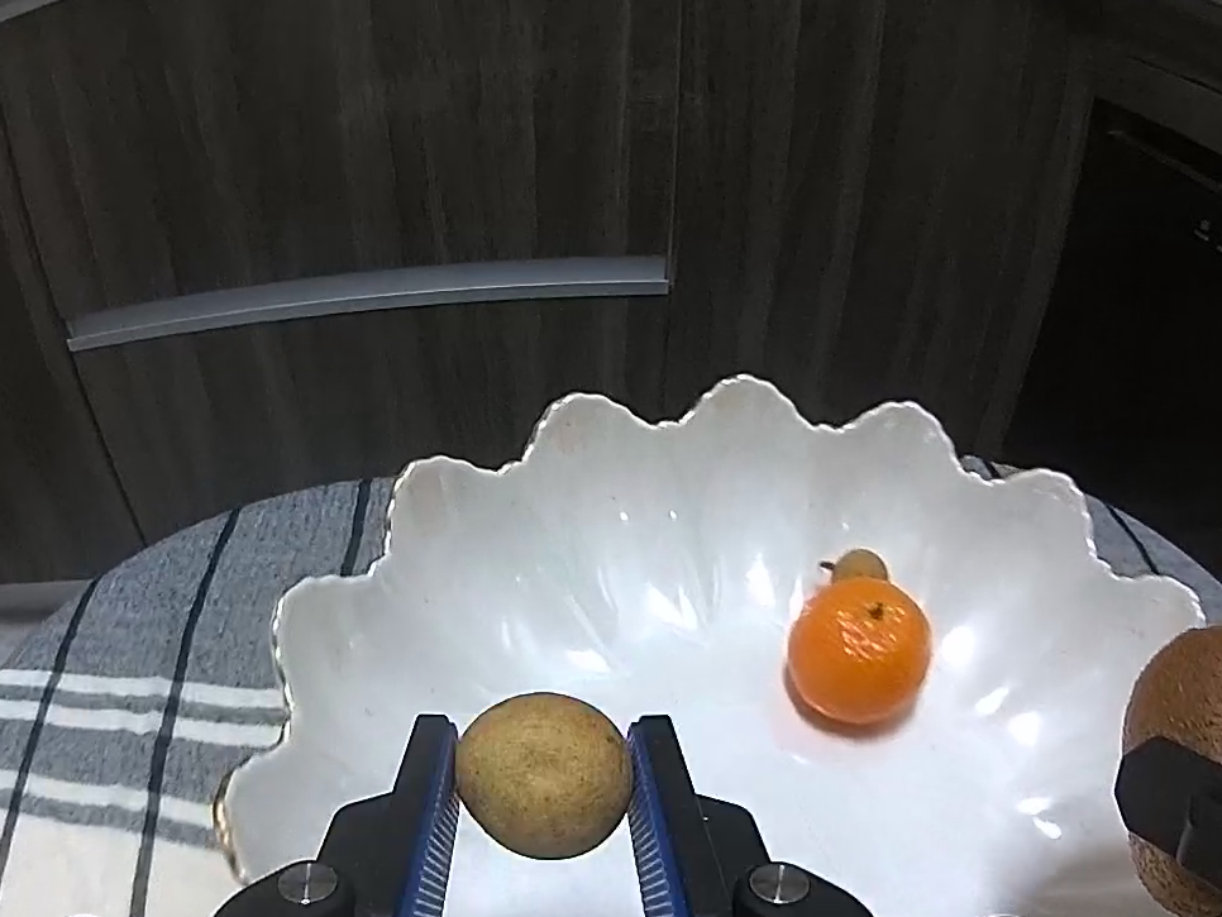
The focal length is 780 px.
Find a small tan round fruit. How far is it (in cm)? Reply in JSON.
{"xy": [547, 779], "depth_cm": 10.5}
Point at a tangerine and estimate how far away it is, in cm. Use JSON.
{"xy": [855, 638], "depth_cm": 22.2}
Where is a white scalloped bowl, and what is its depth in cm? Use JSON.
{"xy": [638, 568], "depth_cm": 26.8}
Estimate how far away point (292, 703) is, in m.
0.19
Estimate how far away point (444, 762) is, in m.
0.11
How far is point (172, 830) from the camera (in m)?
0.22
